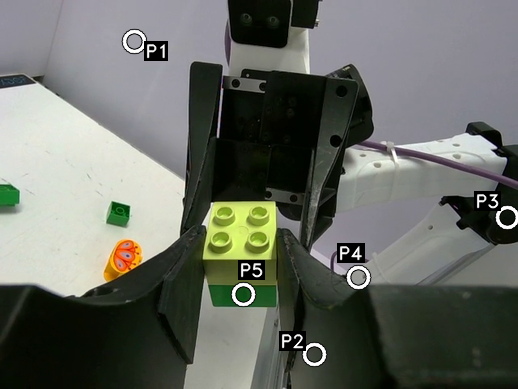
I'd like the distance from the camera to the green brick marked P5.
Approx. 15.1 centimeters.
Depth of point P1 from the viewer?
Approx. 68.2 centimeters.
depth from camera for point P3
Approx. 35.9 centimeters.
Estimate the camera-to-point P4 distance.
Approx. 48.7 centimeters.
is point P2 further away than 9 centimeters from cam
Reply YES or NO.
NO.
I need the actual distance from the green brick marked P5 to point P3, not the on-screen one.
Approx. 36.2 centimeters.
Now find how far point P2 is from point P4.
Approx. 46.1 centimeters.
